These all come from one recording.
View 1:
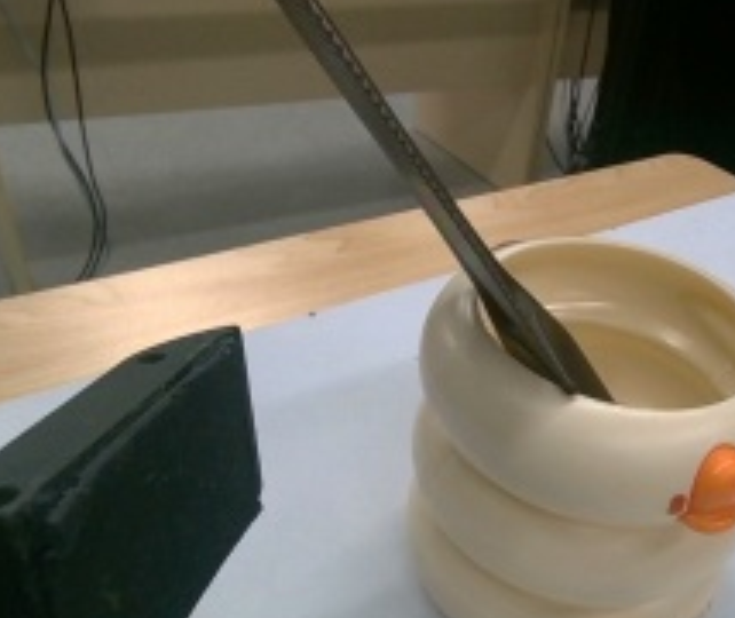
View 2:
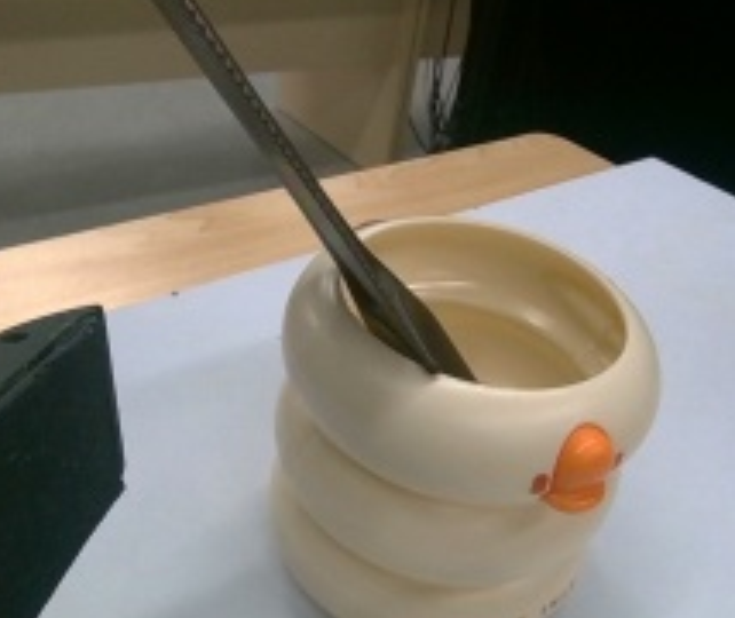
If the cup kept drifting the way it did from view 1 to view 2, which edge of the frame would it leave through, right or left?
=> left
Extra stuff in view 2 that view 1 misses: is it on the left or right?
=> right
